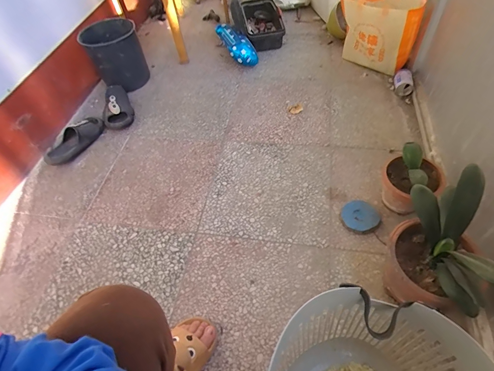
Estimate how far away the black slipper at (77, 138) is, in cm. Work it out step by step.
Edges: (47, 164), (98, 118)
True size parallel to the image plane ≈ 27.2 cm
Apparent size = √((98 - 47)² + (164 - 118)²) = 69 px
Focal length ≈ 300 px
Distance = focal length × true size / apparent size = 300 × 27.2 / 69 = 118.3 cm
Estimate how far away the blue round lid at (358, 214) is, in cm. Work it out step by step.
Edges: (340, 216), (380, 216)
True size parallel to the image plane ≈ 11.9 cm
Apparent size = 380 - 340 = 40 px
Distance = focal length × true size / apparent size = 300 × 11.9 / 40 = 89.2 cm
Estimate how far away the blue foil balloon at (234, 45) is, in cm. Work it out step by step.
Edges: (222, 23), (252, 66)
True size parallel to the image plane ≈ 27.2 cm
Apparent size = √((252 - 222)² + (66 - 23)²) = 52 px
Distance = focal length × true size / apparent size = 300 × 27.2 / 52 = 156.9 cm
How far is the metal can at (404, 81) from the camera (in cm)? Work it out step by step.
Edges: (403, 68), (403, 97)
True size parallel to the image plane ≈ 11.4 cm
Apparent size = 97 - 68 = 29 px
Distance = focal length × true size / apparent size = 300 × 11.4 / 29 = 117.9 cm
